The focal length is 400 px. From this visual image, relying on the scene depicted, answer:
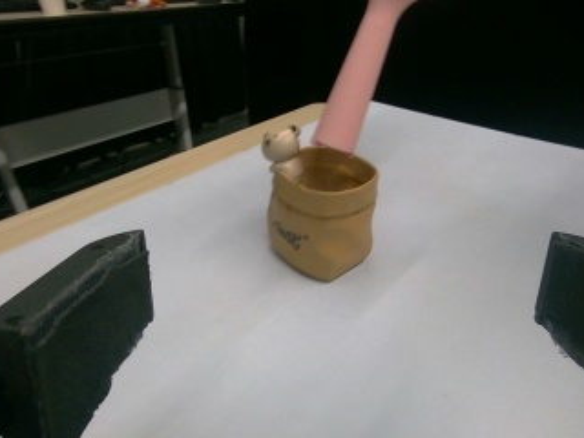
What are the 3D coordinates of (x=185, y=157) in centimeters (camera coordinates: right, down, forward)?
(-14.2, -8.2, 53.7)

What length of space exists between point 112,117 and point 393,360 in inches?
68.55

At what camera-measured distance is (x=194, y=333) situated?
0.260m

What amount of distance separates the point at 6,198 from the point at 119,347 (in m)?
1.695

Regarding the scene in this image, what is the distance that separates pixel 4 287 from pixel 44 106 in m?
1.452

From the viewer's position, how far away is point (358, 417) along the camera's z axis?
21.1cm

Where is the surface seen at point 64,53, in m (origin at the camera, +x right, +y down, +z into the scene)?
(-0.827, -0.602, 1.469)

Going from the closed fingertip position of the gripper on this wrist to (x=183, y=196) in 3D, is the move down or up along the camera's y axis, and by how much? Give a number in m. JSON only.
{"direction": "up", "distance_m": 0.031}

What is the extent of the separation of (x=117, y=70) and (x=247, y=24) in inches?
21.98

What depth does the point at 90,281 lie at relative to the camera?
2.68 inches

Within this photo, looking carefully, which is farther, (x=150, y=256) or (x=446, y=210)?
(x=446, y=210)

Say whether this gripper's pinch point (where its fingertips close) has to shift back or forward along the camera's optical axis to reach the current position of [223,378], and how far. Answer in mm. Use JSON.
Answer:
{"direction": "forward", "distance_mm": 119}

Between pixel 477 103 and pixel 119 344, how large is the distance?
0.891 metres

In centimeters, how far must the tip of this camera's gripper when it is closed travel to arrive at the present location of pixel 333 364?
15.1

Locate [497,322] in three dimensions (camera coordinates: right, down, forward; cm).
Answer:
(14.1, 7.1, 26.6)

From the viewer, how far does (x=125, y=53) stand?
64.22 inches

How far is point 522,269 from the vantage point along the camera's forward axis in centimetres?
31.0

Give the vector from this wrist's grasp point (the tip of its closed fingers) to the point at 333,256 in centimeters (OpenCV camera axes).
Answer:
(1.5, 1.9, 17.0)

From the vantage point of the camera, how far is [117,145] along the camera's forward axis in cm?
210.5

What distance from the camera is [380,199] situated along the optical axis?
1.314ft

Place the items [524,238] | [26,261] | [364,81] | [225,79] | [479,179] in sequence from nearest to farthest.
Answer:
[364,81]
[26,261]
[524,238]
[479,179]
[225,79]

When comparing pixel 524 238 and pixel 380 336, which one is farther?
pixel 524 238

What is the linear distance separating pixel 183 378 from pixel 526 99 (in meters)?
0.792

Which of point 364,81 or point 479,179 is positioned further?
point 479,179

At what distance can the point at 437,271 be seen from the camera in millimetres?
309

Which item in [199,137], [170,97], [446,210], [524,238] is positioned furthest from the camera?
[199,137]

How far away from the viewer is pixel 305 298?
0.285m
